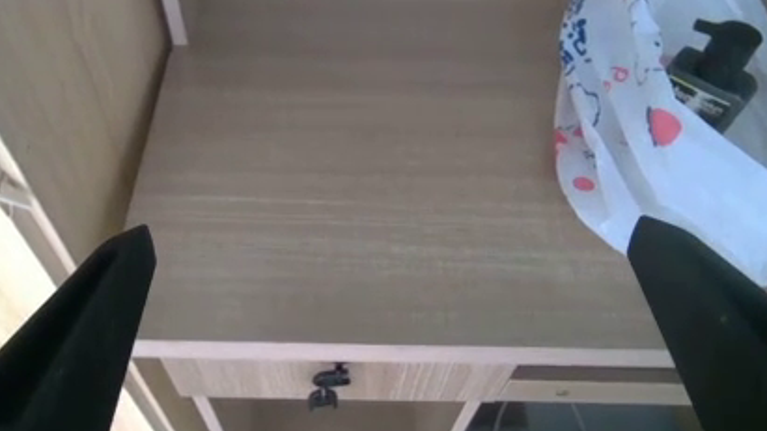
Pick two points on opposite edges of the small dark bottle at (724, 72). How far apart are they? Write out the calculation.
True size ≈ 5.5 cm
Edges: (686, 48), (754, 90)
Size in pixels = √((754 - 686)² + (90 - 48)²) = 80 px
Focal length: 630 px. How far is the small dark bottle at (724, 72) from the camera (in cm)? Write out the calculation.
Depth = focal length · true size / size in pixels = 630 · 5.5 / 80 = 43.3 cm
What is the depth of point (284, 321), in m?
0.434
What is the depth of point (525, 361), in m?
0.432
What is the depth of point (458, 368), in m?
0.491
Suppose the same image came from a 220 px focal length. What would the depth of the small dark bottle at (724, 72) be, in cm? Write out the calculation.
Depth = focal length · true size / size in pixels = 220 · 5.5 / 80 = 15.1 cm
